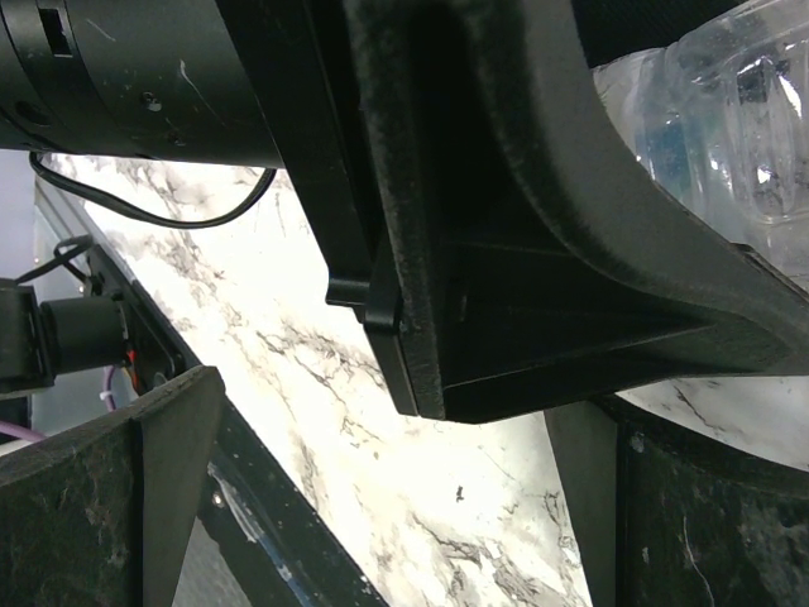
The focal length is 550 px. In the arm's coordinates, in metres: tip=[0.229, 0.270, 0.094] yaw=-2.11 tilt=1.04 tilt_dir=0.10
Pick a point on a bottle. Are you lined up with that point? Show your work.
Bottle: at (772, 114)
Going straight down, the gripper lands at: (536, 338)
Gap right in the picture ≈ 0.072 m
Gap up in the picture ≈ 0.070 m
Picture right, in the arm's axes = (cos(yaw), sin(yaw)) = (cos(-2.11), sin(-2.11)) = (-0.513, -0.858)
Picture up, in the arm's axes = (-sin(yaw), cos(yaw)) = (0.858, -0.513)
Move = gap right × picture right + gap up × picture up = 0.072 × (-0.513, -0.858) + 0.070 × (0.858, -0.513) = (0.023, -0.098) m
Goal = tip + move = (0.229, 0.270) + (0.023, -0.098) = (0.252, 0.172) m
Distance to move = √(0.023² + (-0.098)²) = 0.101 m
Lined up (within 0.02 m)? 0.101 ≥ 0.02, so no
